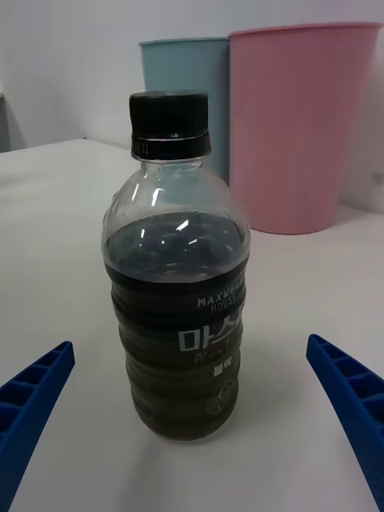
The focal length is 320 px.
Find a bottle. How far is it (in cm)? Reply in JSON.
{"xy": [175, 253], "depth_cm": 12.2}
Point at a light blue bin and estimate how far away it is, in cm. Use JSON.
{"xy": [207, 65], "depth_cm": 39.9}
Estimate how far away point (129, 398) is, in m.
0.210
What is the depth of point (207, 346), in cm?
14.5
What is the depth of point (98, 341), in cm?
25.6
